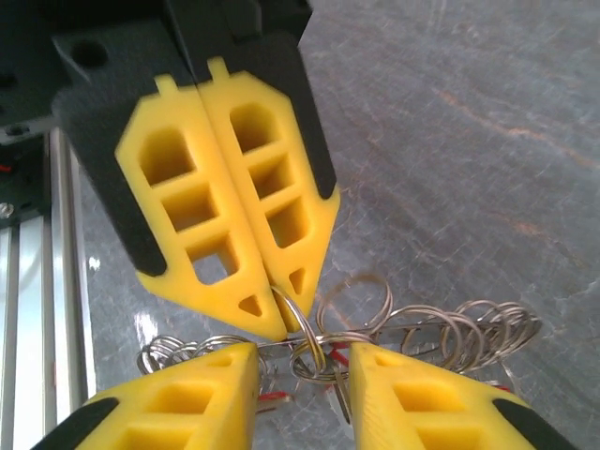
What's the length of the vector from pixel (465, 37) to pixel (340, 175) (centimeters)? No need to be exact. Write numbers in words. Twenty-six centimetres.
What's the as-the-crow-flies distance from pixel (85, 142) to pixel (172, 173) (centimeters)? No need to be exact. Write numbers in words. Two centimetres.
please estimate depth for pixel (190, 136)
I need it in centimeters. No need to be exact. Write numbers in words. Eight centimetres.
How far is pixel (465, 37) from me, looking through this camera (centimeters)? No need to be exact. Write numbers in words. Forty-five centimetres.
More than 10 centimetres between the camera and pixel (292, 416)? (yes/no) Yes.
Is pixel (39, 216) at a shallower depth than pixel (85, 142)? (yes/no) No.
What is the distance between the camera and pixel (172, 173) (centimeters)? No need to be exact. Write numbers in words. Nine centimetres.
